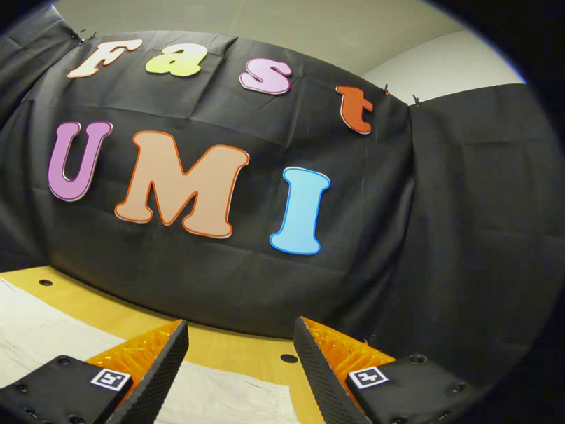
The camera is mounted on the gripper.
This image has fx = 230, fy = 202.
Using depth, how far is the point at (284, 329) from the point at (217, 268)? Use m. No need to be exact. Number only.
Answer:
0.33
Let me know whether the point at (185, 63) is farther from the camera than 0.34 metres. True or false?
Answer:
true
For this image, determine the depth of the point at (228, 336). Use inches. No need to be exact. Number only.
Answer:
22
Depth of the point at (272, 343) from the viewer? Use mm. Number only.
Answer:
595
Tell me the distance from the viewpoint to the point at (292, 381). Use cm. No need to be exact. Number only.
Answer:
39
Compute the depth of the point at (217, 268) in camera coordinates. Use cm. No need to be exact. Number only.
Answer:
60
